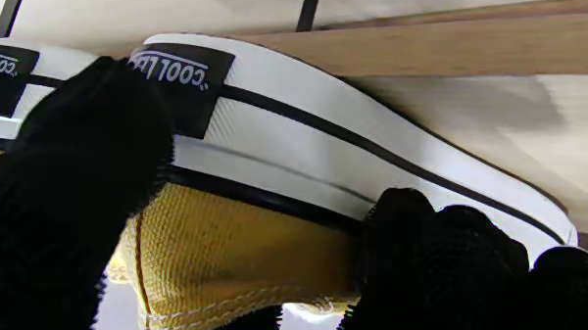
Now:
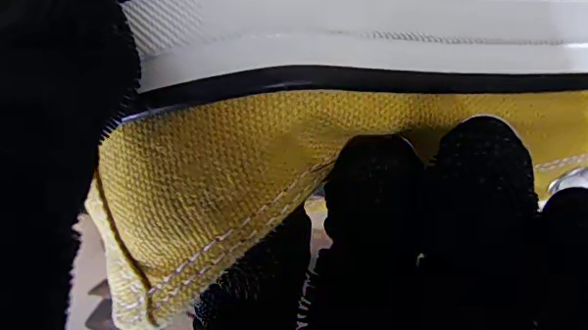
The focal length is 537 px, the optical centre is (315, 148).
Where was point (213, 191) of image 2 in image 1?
moved
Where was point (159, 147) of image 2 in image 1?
moved
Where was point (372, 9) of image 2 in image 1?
moved
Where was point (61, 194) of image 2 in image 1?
on the gripper
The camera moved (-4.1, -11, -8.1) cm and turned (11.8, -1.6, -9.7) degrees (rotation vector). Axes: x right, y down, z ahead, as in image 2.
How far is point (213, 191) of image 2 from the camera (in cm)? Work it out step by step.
In image 1: it moved, so can't triangulate
Depth by eye ≈ 10.8 cm
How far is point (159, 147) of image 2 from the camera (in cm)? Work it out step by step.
In image 1: it moved, so can't triangulate
Depth by eye ≈ 10.4 cm
